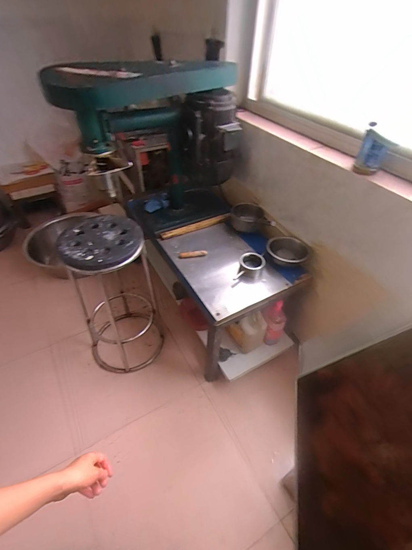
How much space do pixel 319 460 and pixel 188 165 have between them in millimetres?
1201

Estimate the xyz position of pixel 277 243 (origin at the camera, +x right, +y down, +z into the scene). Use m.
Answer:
(0.325, -0.144, 1.298)

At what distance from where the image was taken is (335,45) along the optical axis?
1.202m

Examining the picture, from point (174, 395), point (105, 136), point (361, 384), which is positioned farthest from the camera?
point (174, 395)

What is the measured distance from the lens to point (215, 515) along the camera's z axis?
111.6 cm

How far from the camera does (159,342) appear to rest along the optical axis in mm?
1541

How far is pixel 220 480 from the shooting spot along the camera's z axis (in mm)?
1192

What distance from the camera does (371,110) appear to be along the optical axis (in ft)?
4.412

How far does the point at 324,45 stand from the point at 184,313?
4.555ft

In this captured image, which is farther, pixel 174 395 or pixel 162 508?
pixel 174 395

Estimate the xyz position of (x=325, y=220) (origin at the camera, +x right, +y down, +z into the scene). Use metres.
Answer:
(0.491, -0.224, 1.177)

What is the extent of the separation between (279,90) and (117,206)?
57.70 inches

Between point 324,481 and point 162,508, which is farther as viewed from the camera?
point 162,508

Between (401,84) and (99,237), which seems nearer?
(99,237)

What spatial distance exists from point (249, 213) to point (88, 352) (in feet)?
3.748

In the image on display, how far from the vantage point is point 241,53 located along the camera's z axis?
3.872ft

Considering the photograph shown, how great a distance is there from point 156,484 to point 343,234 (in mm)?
1262

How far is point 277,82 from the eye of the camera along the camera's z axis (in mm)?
1245

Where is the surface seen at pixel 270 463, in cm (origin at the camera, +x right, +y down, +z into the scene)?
(27.0, 79.1, 120.1)

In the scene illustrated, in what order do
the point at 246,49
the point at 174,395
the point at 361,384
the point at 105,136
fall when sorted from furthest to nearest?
1. the point at 174,395
2. the point at 246,49
3. the point at 105,136
4. the point at 361,384

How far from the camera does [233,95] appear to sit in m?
1.127

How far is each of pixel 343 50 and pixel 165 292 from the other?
154.2 cm

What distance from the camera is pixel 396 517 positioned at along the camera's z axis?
466 mm
